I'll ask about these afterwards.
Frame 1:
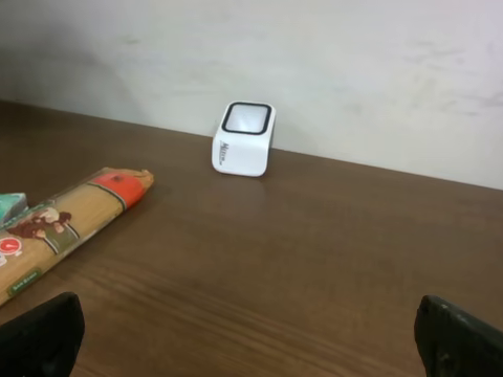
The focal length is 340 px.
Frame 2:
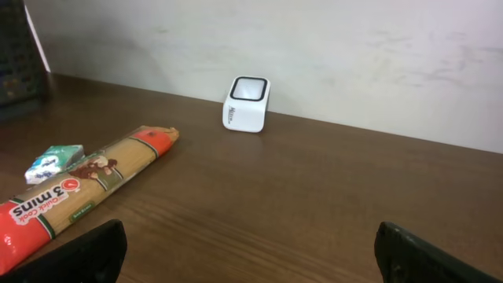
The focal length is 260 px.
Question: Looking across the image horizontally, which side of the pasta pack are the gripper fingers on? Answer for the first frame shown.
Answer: right

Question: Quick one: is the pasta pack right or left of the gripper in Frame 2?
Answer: left

